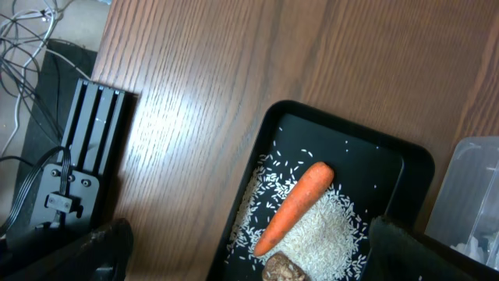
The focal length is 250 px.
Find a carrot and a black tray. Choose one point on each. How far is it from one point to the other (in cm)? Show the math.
Carrot: at (314, 183), depth ≈ 27.8 cm
Black tray: at (373, 159), depth ≈ 29.8 cm
Difference across the image ≈ 7.8 cm
Depth difference = 29.8 - 27.8 = 2.0 cm
Straight-line distance = sqrt(difference across the image^2 + depth difference^2) = sqrt(7.8^2 + 2.0^2) = 8.1 cm
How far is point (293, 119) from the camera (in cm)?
30.1
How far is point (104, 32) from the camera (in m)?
0.31
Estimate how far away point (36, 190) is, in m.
0.27
